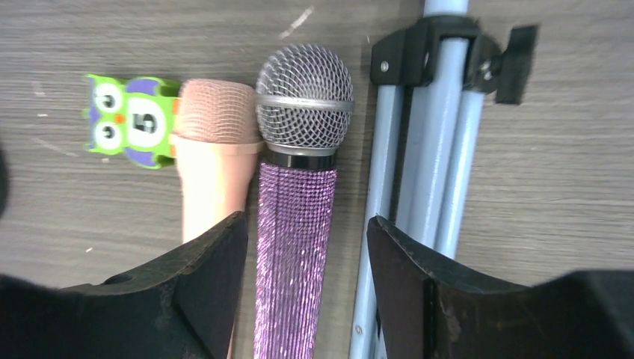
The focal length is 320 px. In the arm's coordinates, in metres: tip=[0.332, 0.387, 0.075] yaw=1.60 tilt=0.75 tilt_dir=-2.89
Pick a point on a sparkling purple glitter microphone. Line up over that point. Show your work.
Sparkling purple glitter microphone: pixel (304, 81)
Spot straight below the gripper: (311, 216)
Offset right in the picture: about -0.002 m
Offset up in the picture: about 0.064 m
Picture right, in the arm's axes = (cos(yaw), sin(yaw)) = (cos(1.60), sin(1.60)) = (-0.029, 1.000)
Picture up, in the arm's axes = (-sin(yaw), cos(yaw)) = (-1.000, -0.029)
Move = offset right * picture right + offset up * picture up = -0.002 * (-0.029, 1.000) + 0.064 * (-1.000, -0.029) = (-0.064, -0.004) m
Goal = tip + move = (0.332, 0.387) + (-0.064, -0.004) = (0.268, 0.383) m
Distance to move = sqrt((-0.064)^2 + (-0.004)^2) = 0.064 m
Already lined up (within 0.02 m)? 0.064 >= 0.02, so no
